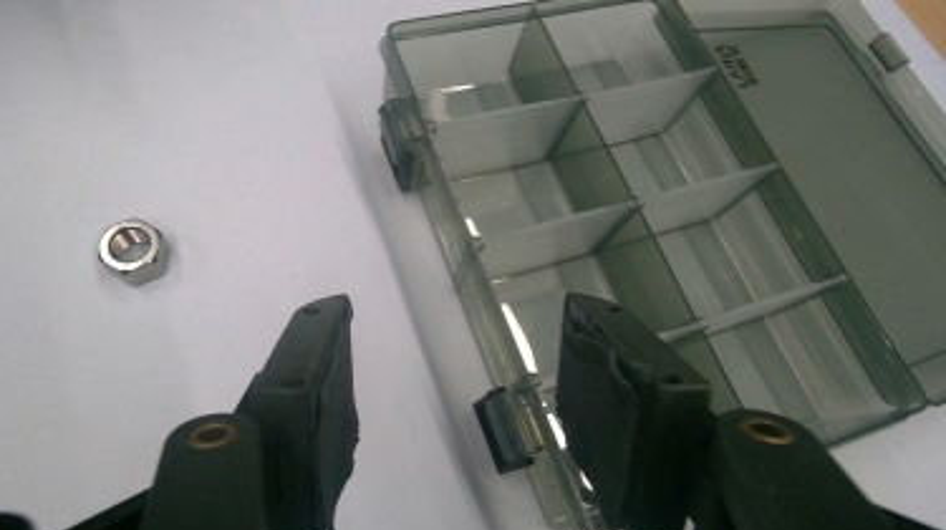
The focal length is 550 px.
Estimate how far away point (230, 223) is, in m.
0.22
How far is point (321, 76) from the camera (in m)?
0.25
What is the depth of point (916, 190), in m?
0.26
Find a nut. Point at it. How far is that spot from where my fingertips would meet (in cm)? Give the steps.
Where the fingertips would meet: pixel (453, 334), depth ~ 11.2 cm
Nut: pixel (134, 251), depth ~ 20.8 cm
Forward = object depth - fingertip depth = 20.8 - 11.2 = 9.6 cm
Right of the fingertips ~ -11.3 cm
Down from the fingertips ~ -2.6 cm
Distance = sqrt(forward**2 + right**2 + down**2) = sqrt(9.6**2 + (-11.3)**2 + (-2.6)**2) = 15.1 cm
